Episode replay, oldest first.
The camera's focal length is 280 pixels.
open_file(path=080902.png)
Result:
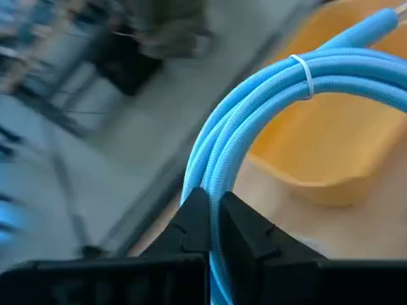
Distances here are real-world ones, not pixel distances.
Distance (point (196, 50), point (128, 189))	4.6 feet
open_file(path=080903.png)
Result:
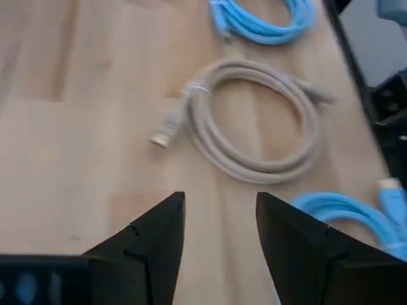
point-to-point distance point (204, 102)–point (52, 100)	0.4 feet
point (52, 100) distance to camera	0.7 feet
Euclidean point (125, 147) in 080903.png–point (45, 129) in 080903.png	0.2 feet
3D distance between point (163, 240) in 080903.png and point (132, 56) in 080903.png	0.8 feet
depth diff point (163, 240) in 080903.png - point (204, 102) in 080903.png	-0.6 feet
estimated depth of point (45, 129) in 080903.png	0.7 feet
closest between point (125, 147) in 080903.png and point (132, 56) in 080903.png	point (125, 147) in 080903.png
